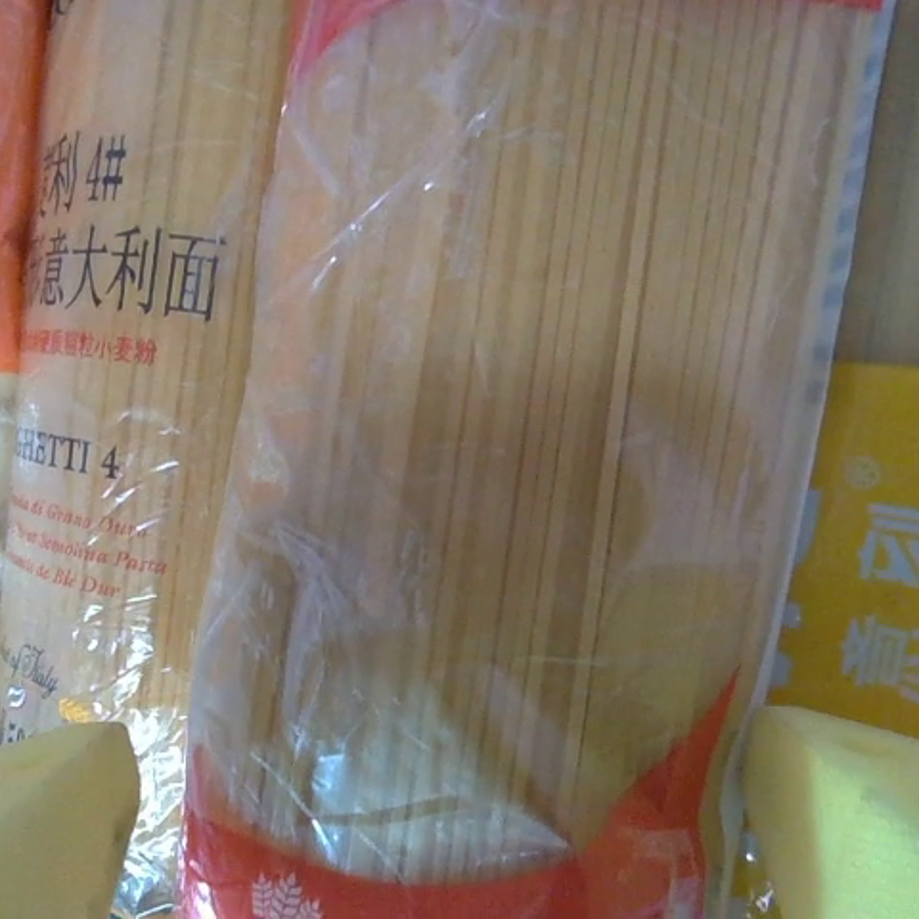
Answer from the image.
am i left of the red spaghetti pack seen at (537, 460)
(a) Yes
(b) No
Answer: (a) Yes
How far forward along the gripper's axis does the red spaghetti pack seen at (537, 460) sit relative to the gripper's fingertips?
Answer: 0.012m
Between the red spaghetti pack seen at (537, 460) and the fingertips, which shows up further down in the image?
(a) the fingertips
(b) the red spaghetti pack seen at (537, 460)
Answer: (a) the fingertips
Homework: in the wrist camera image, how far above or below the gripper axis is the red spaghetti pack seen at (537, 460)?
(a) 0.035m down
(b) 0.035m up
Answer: (b) 0.035m up
